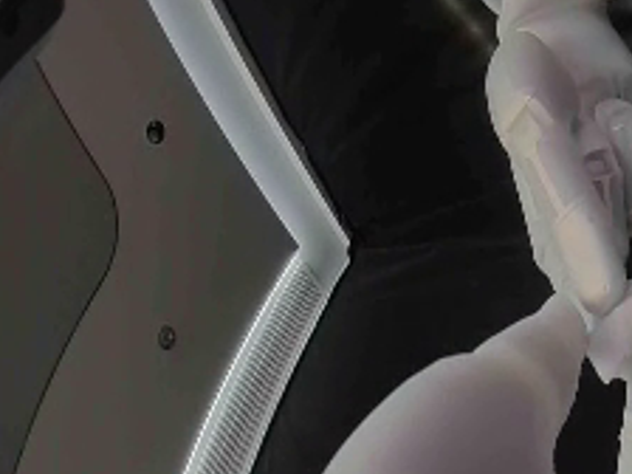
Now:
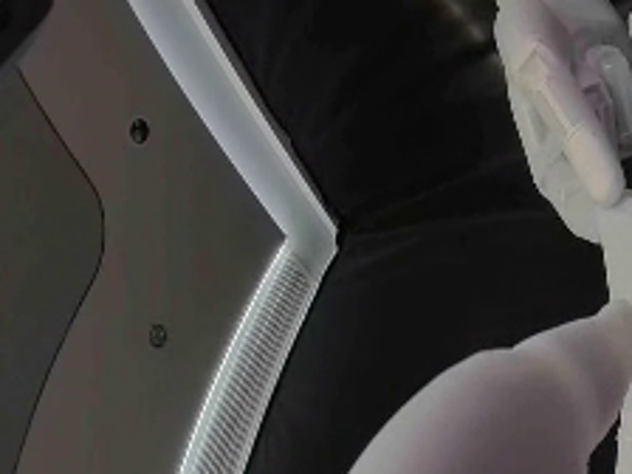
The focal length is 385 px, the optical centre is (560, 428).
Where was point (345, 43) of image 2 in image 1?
[363, 57]
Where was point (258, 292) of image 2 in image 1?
[268, 299]
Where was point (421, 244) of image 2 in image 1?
[433, 262]
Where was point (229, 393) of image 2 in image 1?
[236, 399]
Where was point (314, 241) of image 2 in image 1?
[326, 252]
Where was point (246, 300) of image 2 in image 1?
[257, 307]
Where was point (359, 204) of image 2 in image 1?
[373, 218]
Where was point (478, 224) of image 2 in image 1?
[490, 246]
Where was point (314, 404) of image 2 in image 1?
[320, 417]
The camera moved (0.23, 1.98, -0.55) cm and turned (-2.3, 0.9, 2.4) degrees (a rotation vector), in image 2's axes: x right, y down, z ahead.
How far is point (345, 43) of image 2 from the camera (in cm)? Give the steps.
In image 1: (363, 57)
Lens distortion: too large to triangulate
Depth: about 75.5 cm
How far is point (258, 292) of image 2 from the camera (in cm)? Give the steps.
In image 1: (268, 299)
Lens distortion: too large to triangulate
Depth: about 99.7 cm
